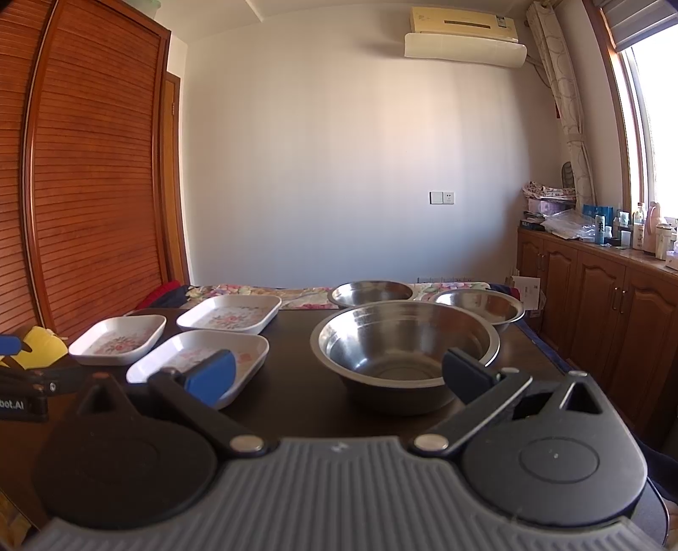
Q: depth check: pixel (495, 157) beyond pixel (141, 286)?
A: Yes
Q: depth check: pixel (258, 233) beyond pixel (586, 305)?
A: Yes
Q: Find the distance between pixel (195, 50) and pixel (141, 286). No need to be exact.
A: roughly 2.2m
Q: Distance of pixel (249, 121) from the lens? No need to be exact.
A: 2.1m from the camera.
